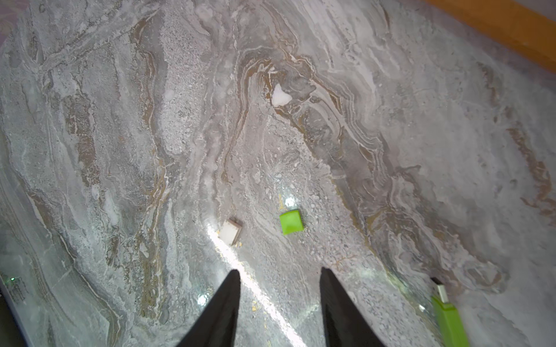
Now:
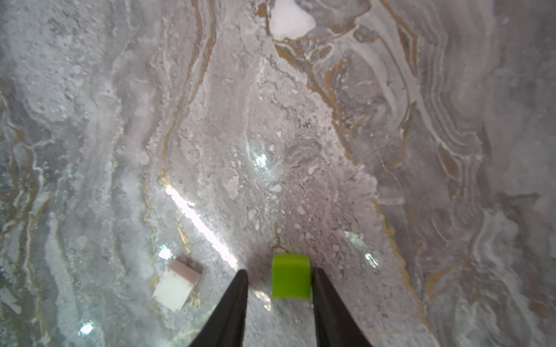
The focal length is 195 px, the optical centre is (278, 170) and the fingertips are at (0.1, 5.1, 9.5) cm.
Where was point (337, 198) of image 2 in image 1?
[310, 178]
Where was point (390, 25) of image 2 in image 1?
[326, 94]
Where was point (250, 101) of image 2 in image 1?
[264, 135]
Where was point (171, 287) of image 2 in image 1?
[226, 230]
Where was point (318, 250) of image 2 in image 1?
[303, 208]
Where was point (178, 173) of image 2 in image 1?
[231, 172]
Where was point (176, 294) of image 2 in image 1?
[228, 234]
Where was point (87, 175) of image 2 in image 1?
[188, 178]
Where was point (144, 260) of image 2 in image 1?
[213, 221]
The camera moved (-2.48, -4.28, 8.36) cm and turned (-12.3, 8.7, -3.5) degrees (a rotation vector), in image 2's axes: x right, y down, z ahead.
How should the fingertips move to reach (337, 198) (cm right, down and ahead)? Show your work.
Match in image 1: (310, 178)
Lens distortion: small
Without the rotation = (310, 178) rotated by (12.3, -8.7, 3.5) degrees = (281, 137)
Parallax in y = 137 - 198 = -61 px
Pixels from centre = 137 - 170 = -33 px
Depth = (focal length × move down - pixels from centre × move ahead) / parallax = (195 × (-4.28) - (-33) × 8.36) / (-61) = (-834.6 - (-275.88)) / (-61) = -558.72 / (-61) = 9.2 cm
Right of the camera = (x - centre x) × depth / focal length = (337 - 278) × 9.2 / 195 = 2.8 cm
Down from the camera = (y - centre y) × depth / focal length = (198 - 170) × 9.2 / 195 = 1.3 cm
Offset = (right, down, depth) - fingertips = (2.8, 1.3, 9.2) - (0.1, 5.1, 9.5) = (2.7, -3.8, -0.3) cm
Would the fingertips close on that exact spot? no
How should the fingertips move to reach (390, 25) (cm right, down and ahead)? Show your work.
Match in image 1: (326, 94)
Lens distortion: small
Without the rotation = (326, 94) rotated by (12.3, -8.7, 3.5) degrees = (305, 46)
Parallax in x = 305 - 390 = -85 px
Pixels from centre = 305 - 278 = 27 px
Depth = (focal length × move right - pixels from centre × move ahead) / parallax = (195 × (-2.48) - 27 × 8.36) / (-85) = (-483.6 - 225.72) / (-85) = -709.32 / (-85) = 8.3 cm
Right of the camera ≈ 4.8 cm
Down from the camera ≈ -5.8 cm
Offset = (right, down, depth) - fingertips = (4.8, -5.8, 8.3) - (0.1, 5.1, 9.5) = (4.7, -10.9, -1.2) cm
Would the fingertips close on that exact spot? no
